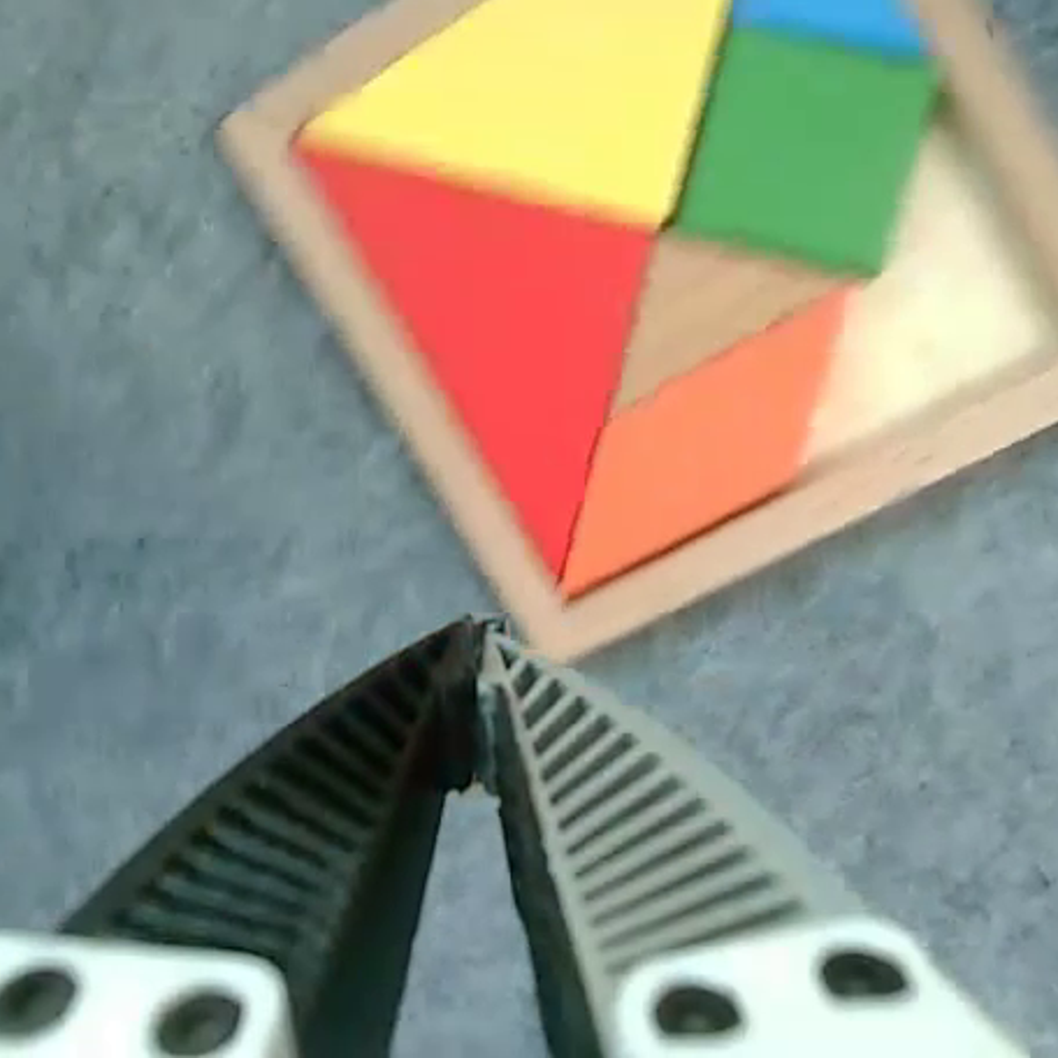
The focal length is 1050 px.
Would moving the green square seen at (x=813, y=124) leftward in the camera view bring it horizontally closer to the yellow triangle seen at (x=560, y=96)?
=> Yes
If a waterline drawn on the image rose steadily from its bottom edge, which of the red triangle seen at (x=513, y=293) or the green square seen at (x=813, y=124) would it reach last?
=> The green square
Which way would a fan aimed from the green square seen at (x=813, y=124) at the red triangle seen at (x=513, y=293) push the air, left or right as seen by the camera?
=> Left
